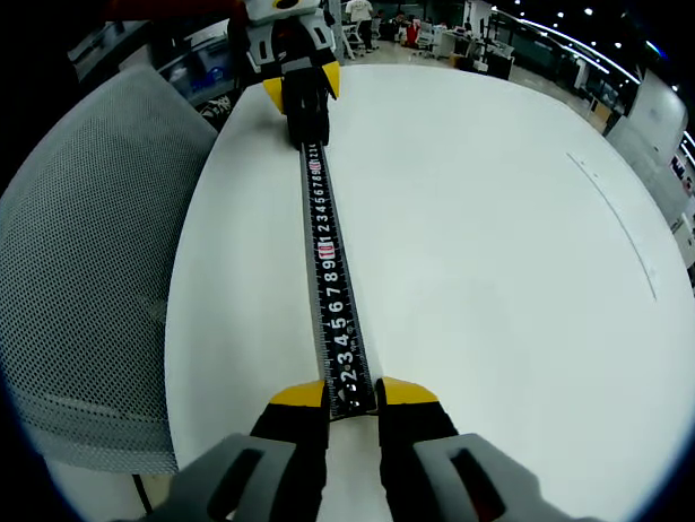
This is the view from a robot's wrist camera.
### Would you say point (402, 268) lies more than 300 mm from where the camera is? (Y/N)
N

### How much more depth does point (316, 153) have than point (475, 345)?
96 mm

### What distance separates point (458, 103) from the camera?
320 mm

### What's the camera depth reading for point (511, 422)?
100 mm

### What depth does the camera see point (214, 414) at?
116 mm

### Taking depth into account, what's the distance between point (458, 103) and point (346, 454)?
486 mm

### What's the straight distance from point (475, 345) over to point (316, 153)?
221 mm

